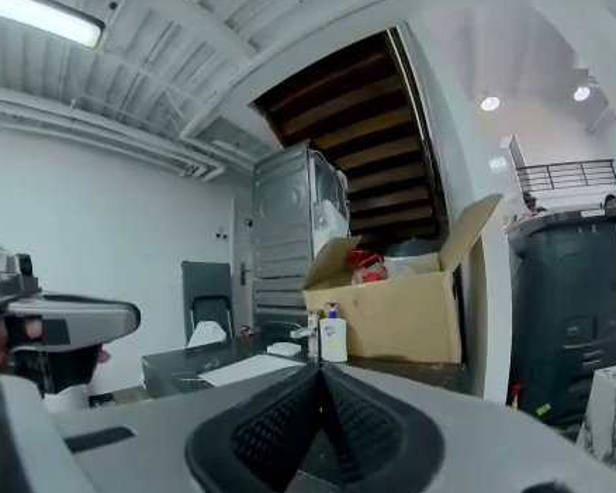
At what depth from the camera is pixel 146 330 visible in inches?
80.04

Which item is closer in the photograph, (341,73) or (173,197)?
(341,73)

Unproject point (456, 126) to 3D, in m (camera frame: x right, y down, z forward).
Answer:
(0.650, -0.553, 0.768)

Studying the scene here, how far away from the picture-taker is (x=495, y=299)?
0.607 m

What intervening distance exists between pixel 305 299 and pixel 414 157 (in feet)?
6.488

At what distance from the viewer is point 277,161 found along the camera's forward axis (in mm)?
1456

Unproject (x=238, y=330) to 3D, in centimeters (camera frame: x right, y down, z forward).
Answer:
(-105.1, 123.4, 294.9)

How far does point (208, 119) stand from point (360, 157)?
1610 mm

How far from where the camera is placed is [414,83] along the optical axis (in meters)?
1.513

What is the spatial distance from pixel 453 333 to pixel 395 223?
2.346 metres

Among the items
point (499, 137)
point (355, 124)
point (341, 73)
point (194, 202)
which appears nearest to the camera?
point (499, 137)

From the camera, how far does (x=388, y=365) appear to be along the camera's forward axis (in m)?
0.566

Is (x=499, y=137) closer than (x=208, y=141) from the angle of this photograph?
Yes

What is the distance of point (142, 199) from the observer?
229.2 cm

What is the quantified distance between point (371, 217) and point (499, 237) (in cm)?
223.4

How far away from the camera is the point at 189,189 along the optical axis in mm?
2814

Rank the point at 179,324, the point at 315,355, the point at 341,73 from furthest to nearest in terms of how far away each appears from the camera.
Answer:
1. the point at 179,324
2. the point at 341,73
3. the point at 315,355

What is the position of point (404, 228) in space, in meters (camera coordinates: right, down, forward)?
(1.337, -0.260, 2.796)

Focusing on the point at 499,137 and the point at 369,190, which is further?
the point at 369,190

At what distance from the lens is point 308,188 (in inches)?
50.08

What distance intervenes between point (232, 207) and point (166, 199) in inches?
41.18

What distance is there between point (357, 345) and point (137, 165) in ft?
10.423

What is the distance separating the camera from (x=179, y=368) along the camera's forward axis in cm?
59.0
